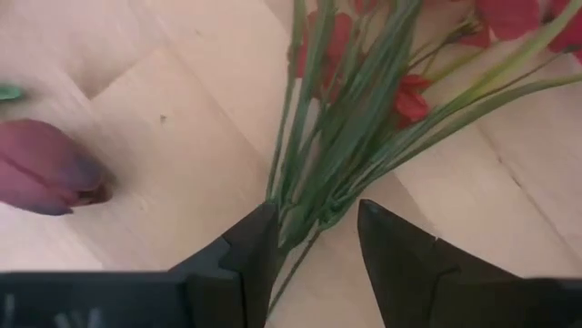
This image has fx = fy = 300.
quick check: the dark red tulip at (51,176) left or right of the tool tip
left
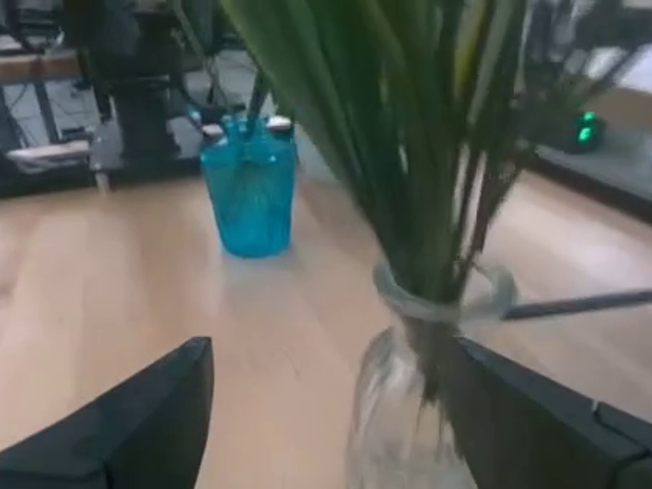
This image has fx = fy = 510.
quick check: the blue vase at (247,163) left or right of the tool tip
left
